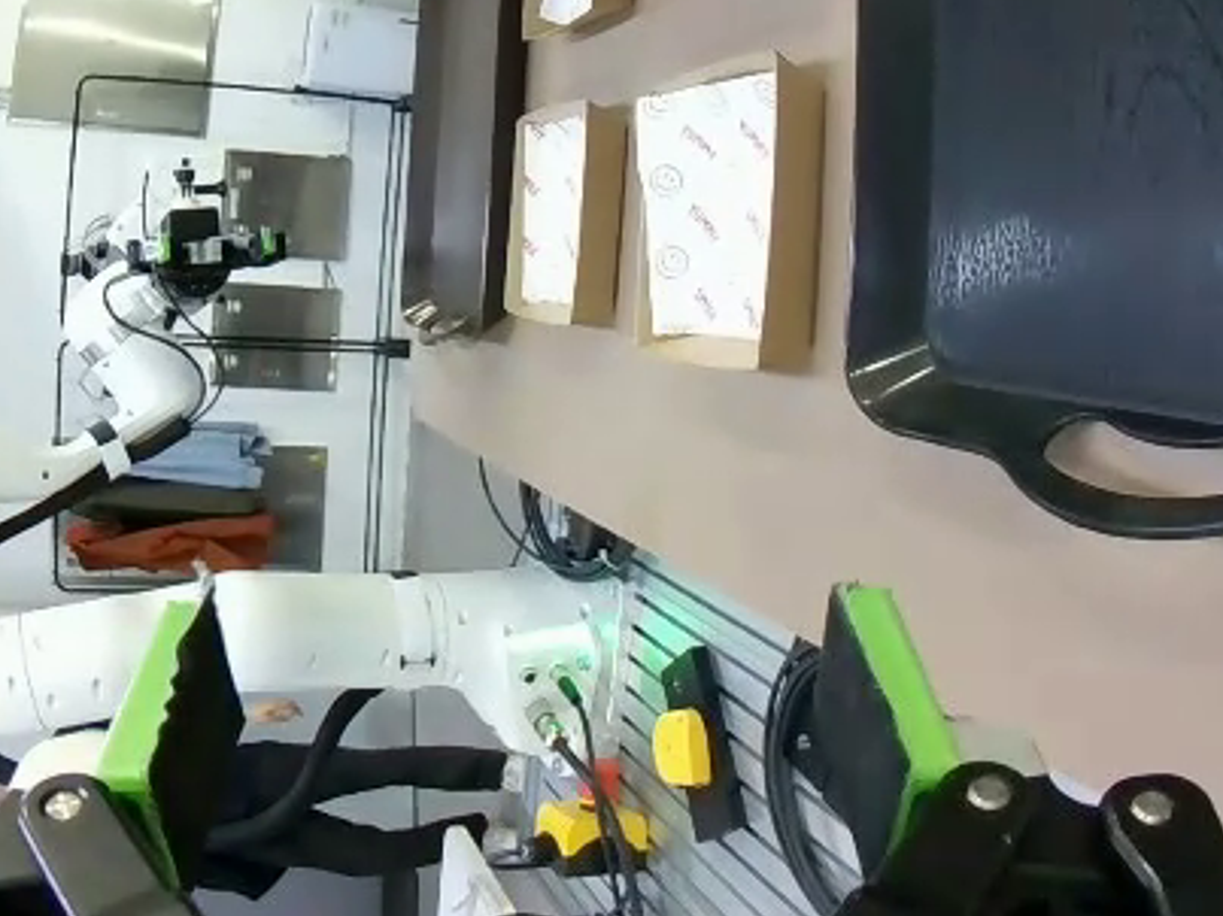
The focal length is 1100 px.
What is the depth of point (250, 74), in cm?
415.8
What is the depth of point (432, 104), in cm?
113.7
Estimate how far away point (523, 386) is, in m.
0.840
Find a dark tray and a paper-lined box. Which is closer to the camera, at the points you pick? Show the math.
Dark tray: pixel (481, 131), depth ≈ 94.8 cm
Paper-lined box: pixel (569, 177), depth ≈ 72.2 cm
Comparison: 72.2 < 94.8
Closer to the camera: paper-lined box
